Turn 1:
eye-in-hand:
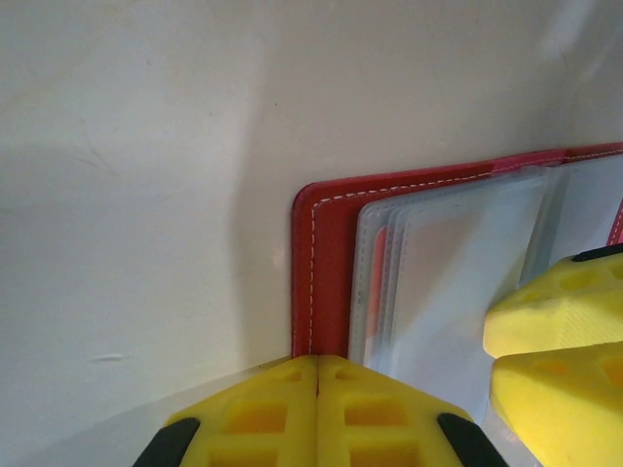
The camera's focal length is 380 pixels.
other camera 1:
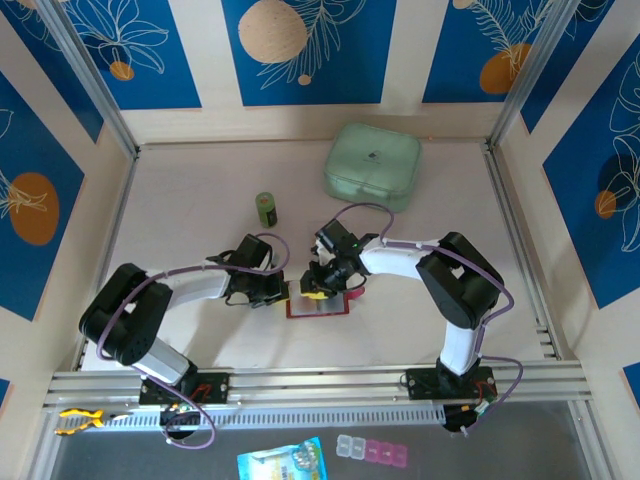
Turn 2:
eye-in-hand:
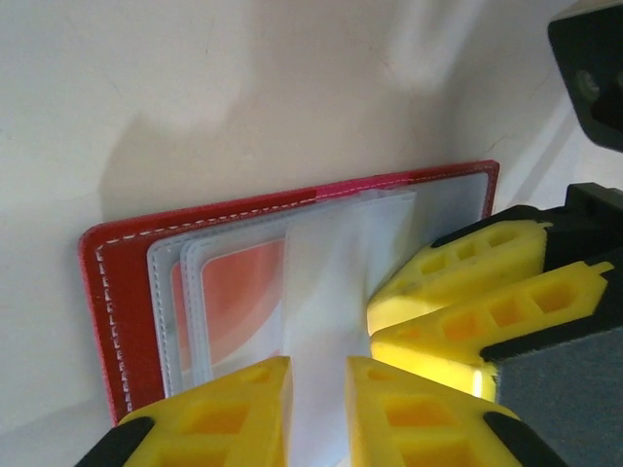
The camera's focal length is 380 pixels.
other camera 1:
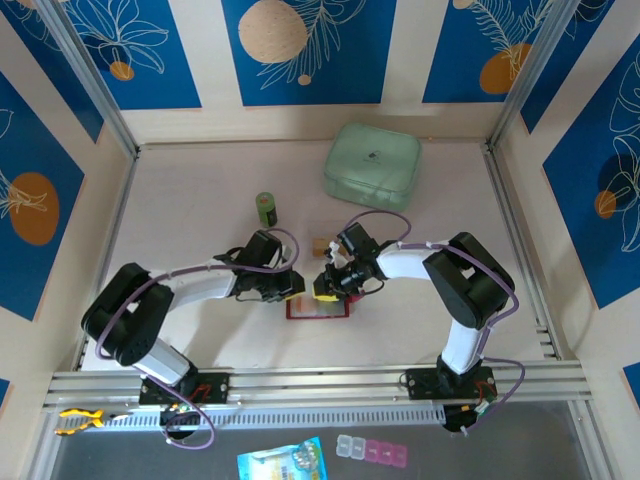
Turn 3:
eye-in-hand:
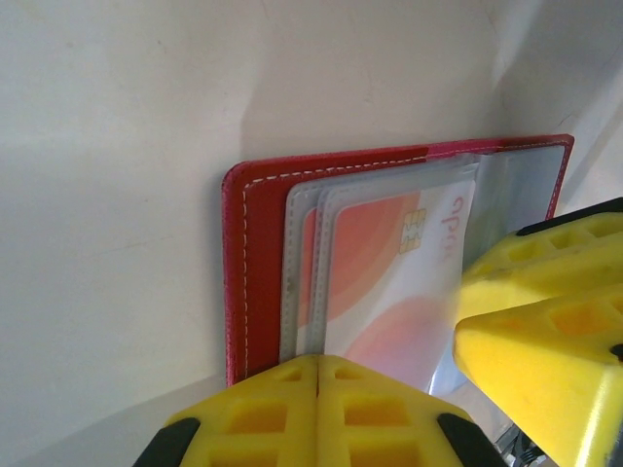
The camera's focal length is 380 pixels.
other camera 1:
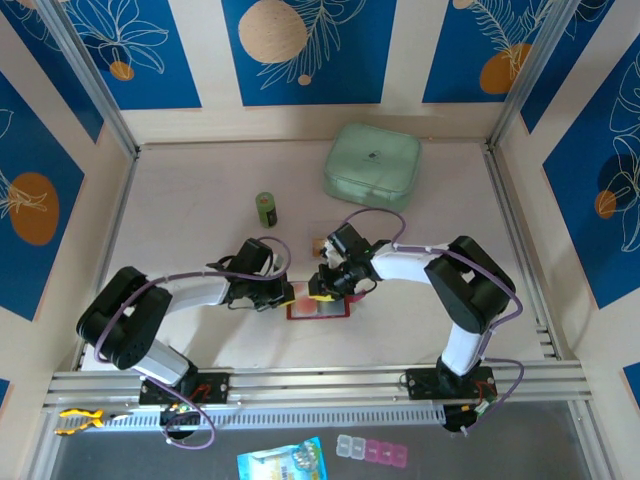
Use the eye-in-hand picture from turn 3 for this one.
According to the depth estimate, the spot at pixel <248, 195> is 3 in from the camera.
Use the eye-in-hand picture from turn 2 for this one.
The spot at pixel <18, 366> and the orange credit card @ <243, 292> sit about 2 in from each other.
